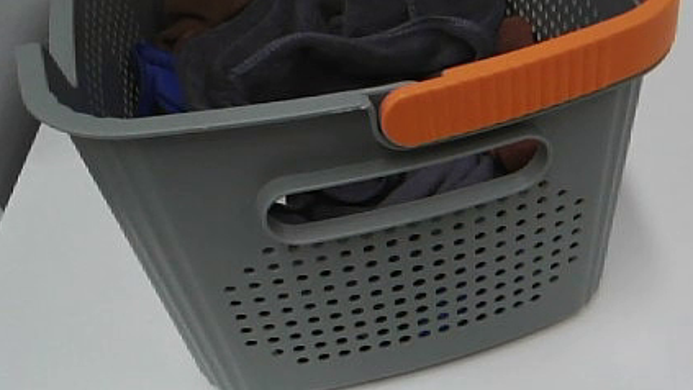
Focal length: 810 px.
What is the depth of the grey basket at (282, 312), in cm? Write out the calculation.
Real size ≈ 25.7 cm
Edges: (29, 106), (608, 227)
Apparent size = √((608 - 29)² + (227 - 106)²) = 592 px
Distance from the camera = focal length × real size / apparent size = 810 × 25.7 / 592 = 35.2 cm
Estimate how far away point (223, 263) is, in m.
0.336
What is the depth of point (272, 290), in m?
0.355
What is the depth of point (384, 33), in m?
0.507
